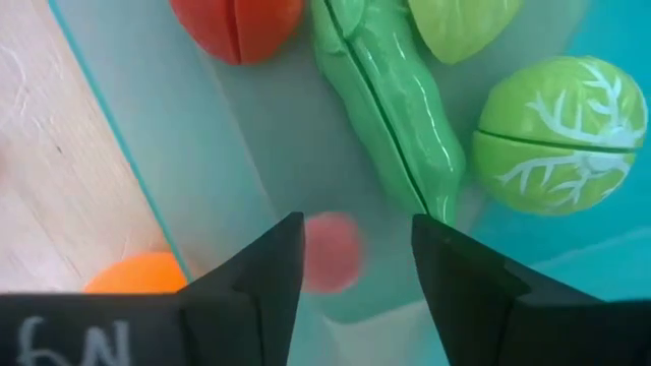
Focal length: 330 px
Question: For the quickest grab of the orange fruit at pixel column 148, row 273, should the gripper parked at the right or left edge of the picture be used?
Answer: left

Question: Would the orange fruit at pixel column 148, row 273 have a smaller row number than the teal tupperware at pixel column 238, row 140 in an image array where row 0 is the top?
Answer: no

